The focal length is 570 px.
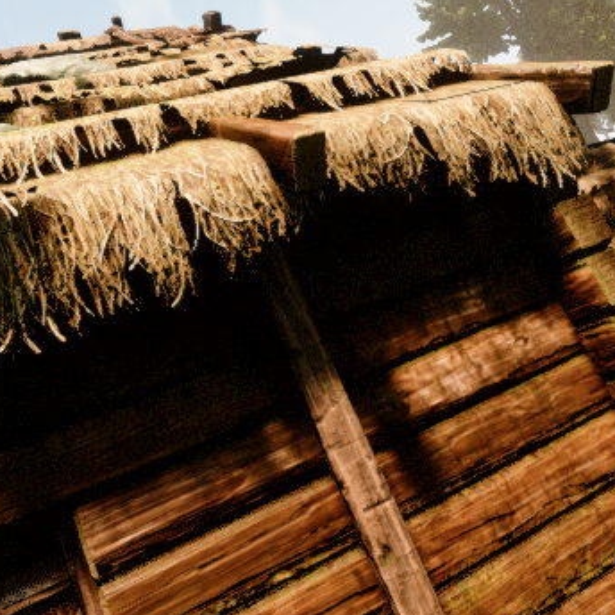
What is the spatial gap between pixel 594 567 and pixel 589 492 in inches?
15.5

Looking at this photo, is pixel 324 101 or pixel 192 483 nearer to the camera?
pixel 192 483

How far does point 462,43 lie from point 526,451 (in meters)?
77.2

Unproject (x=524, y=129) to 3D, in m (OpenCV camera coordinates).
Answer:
(1.31, -1.09, 3.61)

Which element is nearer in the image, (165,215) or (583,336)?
(165,215)

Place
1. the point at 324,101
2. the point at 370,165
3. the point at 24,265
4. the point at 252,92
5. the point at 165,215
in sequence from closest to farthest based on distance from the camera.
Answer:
the point at 24,265
the point at 165,215
the point at 370,165
the point at 252,92
the point at 324,101

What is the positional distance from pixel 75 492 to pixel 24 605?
52 centimetres

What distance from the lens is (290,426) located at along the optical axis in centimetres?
298

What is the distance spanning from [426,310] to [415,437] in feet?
2.45

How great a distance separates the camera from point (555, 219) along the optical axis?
3636 mm

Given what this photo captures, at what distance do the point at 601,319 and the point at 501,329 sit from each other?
59 cm

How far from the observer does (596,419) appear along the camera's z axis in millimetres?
3650

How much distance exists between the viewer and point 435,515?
10.1 feet

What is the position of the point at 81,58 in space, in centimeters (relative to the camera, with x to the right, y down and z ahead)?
(-214, -235, 516)

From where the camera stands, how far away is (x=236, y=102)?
3516 mm

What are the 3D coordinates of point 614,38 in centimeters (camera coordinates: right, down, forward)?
(2750, -2449, 5393)

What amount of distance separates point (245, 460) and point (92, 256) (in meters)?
1.24

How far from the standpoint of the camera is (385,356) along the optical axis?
10.8 ft

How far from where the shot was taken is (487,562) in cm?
313

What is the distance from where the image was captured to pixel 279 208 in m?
2.82

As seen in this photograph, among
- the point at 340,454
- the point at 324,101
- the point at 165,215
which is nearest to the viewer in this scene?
the point at 165,215

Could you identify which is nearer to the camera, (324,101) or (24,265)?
(24,265)

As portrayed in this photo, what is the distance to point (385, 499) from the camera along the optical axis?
2932mm
